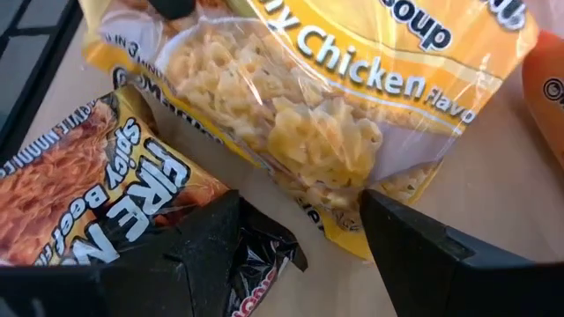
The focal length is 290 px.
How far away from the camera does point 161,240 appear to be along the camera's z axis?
6.9 cm

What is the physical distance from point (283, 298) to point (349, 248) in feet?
0.10

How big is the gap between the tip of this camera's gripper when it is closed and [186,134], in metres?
0.07

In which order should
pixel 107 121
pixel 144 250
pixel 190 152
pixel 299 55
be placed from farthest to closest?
pixel 190 152 > pixel 107 121 > pixel 299 55 > pixel 144 250

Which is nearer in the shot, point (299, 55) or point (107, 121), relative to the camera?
point (299, 55)

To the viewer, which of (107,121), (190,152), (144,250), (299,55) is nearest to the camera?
(144,250)

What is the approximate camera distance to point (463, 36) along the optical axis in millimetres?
89

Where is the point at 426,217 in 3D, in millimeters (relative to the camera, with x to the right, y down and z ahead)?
(41, 17, 80)

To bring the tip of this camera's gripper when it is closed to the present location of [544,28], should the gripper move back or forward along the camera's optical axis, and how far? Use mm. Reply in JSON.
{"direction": "forward", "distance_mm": 20}

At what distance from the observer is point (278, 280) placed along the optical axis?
4.40 inches

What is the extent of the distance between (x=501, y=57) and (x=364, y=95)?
44 millimetres

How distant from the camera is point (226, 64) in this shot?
8.7cm

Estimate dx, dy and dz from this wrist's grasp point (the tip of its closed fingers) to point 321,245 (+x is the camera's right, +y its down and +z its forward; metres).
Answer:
(0.006, 0.016, 0.004)

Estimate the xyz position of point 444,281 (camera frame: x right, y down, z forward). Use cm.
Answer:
(3.6, 2.7, 6.3)

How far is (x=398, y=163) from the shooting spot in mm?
100

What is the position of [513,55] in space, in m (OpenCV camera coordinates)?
(0.073, -0.032, 0.089)

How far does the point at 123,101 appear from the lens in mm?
111

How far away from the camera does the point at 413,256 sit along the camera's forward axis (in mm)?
74

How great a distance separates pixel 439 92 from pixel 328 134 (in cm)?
4.0

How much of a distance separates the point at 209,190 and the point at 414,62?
79mm

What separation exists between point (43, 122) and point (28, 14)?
0.332 feet

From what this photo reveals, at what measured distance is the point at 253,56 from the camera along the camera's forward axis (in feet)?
0.28

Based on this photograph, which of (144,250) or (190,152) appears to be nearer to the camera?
(144,250)

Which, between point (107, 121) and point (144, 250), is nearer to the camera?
point (144, 250)

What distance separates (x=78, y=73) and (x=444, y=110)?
0.19 m

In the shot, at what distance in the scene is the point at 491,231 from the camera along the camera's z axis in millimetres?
105

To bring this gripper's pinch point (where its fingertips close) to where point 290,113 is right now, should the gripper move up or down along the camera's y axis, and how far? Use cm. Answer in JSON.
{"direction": "up", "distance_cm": 3.2}
